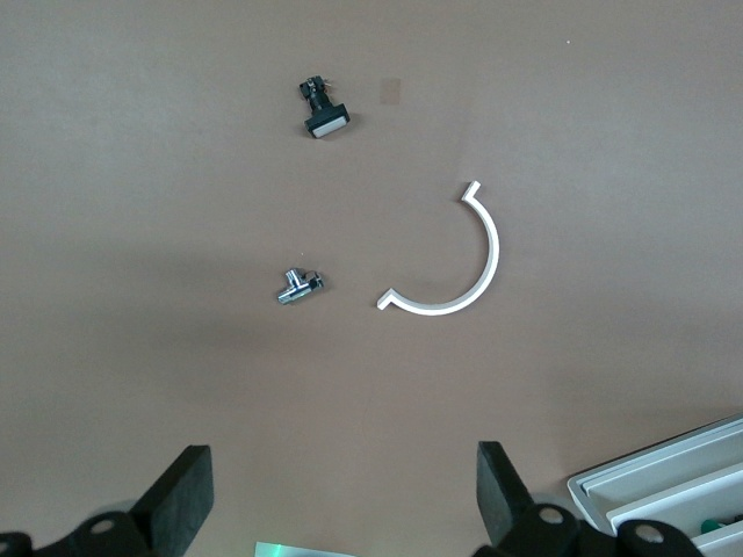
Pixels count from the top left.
Prompt: For the TCP to reach the curved clip at (390, 296), what translation is needed in the TCP frame, in cm? Digits only. Count left and down and forward as positive.
Response: -2.9, -1.1, 39.9

